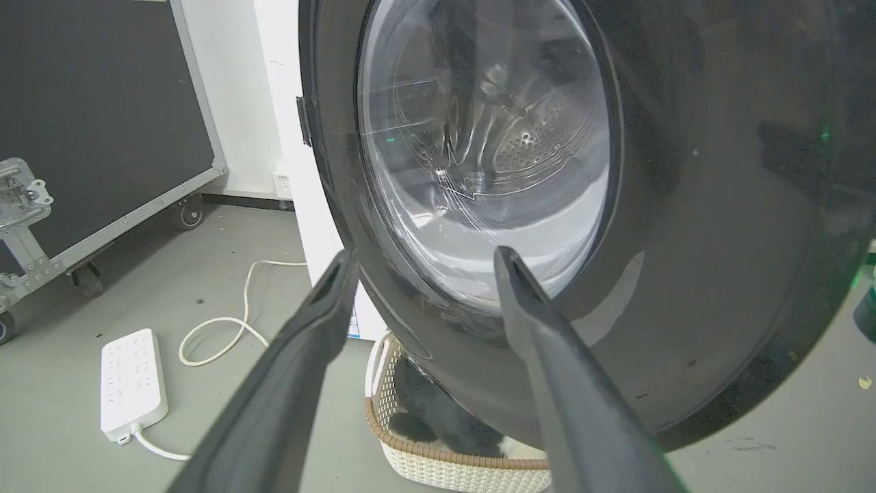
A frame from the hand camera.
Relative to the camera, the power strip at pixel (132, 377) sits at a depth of 602 mm.
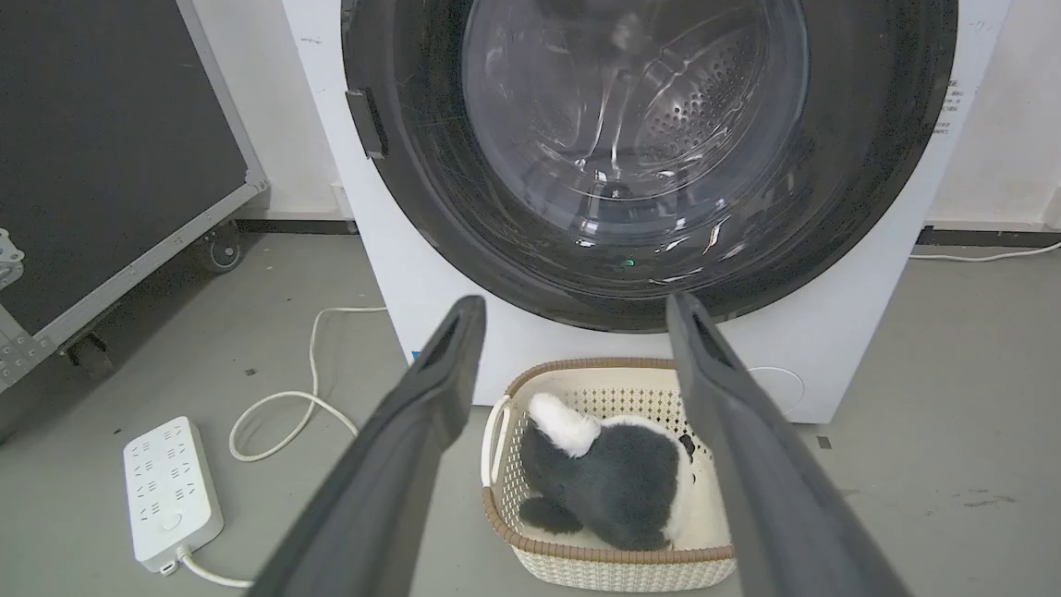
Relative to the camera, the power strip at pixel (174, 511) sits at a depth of 569 mm.
